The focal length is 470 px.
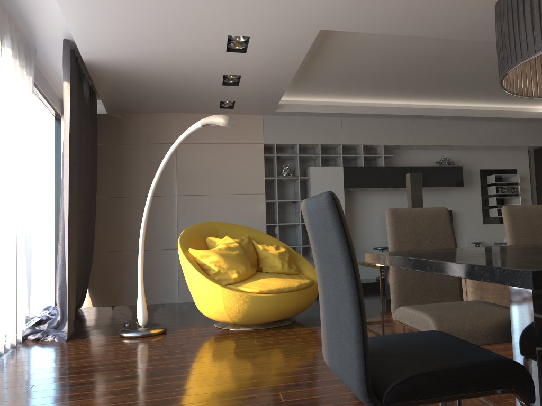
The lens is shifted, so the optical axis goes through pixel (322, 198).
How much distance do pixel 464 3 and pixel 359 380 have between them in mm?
3117

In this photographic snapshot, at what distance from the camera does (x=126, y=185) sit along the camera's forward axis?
19.9ft

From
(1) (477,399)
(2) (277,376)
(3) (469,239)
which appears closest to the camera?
(1) (477,399)

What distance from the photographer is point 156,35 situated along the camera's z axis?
150 inches

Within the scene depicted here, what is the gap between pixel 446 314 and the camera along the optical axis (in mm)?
1972

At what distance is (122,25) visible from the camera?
3.59 meters

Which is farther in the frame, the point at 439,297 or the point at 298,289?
the point at 298,289

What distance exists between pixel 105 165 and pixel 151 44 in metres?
2.66

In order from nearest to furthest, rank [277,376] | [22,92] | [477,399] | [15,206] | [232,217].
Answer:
[477,399], [277,376], [15,206], [22,92], [232,217]

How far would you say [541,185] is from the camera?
409 inches

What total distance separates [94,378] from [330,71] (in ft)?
12.7

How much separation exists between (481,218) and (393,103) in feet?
8.05

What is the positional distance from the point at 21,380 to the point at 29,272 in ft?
5.32

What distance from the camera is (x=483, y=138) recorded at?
730 cm

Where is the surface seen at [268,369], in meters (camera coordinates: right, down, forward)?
(-0.34, 1.08, 2.93)

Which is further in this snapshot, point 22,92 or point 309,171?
point 309,171

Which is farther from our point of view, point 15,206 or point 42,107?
point 42,107

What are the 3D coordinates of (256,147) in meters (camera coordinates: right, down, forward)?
(-0.90, -0.71, 6.42)

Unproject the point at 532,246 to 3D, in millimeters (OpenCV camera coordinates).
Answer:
(903, 205, 1999)

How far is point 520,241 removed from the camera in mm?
2565

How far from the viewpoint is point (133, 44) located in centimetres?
396

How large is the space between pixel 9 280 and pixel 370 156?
465 centimetres

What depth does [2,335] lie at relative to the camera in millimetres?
3525
